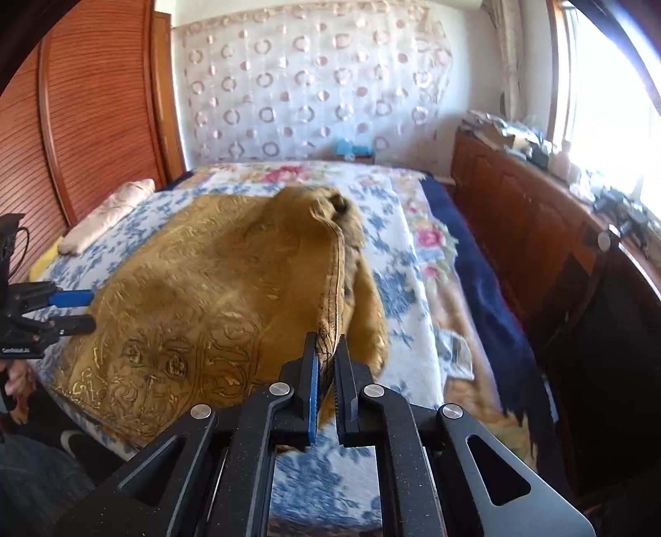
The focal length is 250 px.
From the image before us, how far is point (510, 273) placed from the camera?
1.122 metres

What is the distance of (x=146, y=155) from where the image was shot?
101.4 centimetres

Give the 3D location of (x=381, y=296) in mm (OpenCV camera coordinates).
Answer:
(54, 22, 233)

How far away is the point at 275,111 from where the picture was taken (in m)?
1.746

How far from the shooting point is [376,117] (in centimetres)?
171.5

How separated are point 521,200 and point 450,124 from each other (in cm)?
107.5

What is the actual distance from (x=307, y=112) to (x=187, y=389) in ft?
6.939

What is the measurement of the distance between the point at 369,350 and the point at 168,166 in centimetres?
157.1

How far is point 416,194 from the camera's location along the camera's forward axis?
1.079m

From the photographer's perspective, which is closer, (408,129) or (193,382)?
(193,382)

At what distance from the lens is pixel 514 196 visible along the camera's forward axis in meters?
1.051

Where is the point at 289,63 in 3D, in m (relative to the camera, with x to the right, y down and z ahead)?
(-0.266, -1.637, 1.466)

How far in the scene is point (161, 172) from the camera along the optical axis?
1180mm

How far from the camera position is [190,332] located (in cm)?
15.9

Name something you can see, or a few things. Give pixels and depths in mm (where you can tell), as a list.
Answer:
- wooden cabinet (517, 215): 1039 mm
- wooden wardrobe (83, 124)
- dark blue blanket (475, 281): 619 mm

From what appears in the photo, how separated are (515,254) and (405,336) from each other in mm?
1306

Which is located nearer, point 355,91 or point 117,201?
point 117,201

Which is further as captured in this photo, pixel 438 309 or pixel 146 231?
pixel 438 309
